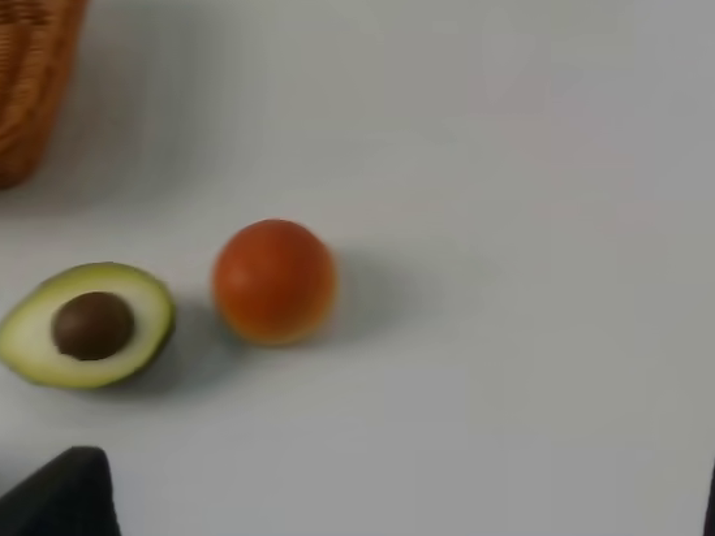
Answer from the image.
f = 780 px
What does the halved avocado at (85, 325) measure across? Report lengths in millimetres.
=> 85mm
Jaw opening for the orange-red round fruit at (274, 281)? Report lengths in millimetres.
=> 66mm
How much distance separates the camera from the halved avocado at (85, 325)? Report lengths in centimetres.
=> 38cm
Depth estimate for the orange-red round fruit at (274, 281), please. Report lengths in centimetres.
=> 39cm
